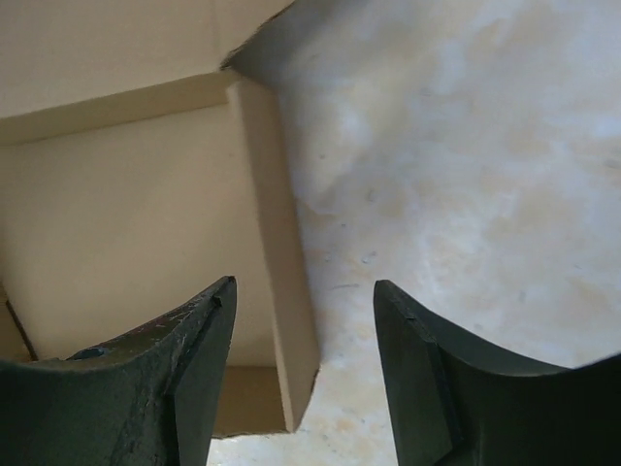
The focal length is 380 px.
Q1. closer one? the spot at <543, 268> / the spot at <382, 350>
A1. the spot at <382, 350>

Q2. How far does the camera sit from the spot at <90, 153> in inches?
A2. 9.9 inches

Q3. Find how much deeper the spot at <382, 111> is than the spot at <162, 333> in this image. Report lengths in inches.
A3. 4.6 inches

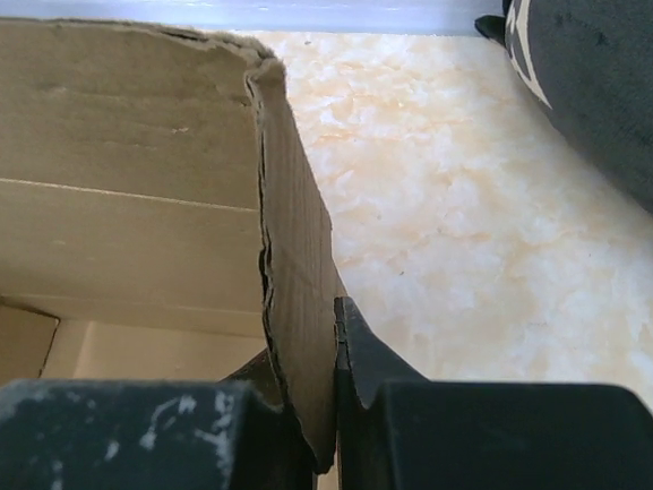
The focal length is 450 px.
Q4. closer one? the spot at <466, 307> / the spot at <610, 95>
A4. the spot at <610, 95>

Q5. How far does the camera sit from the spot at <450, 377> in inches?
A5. 12.1 inches

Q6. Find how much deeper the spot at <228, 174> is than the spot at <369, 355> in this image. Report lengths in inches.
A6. 1.6 inches

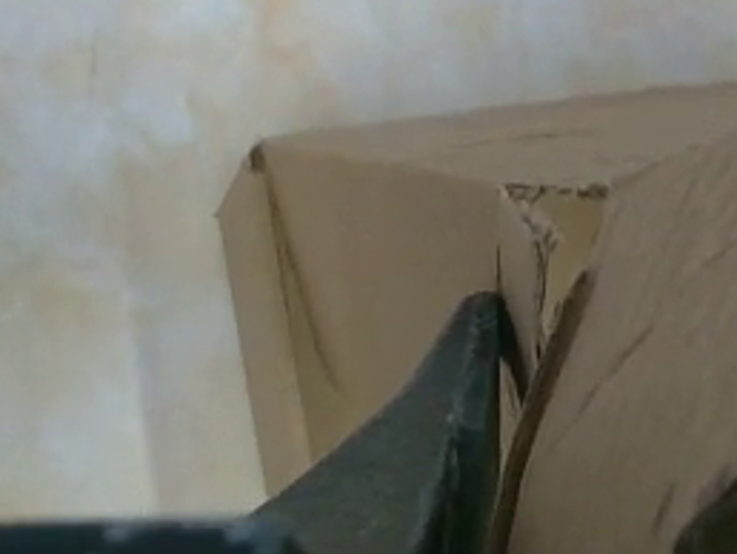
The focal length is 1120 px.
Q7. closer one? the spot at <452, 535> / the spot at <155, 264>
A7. the spot at <452, 535>

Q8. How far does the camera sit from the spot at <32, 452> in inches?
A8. 12.1 inches

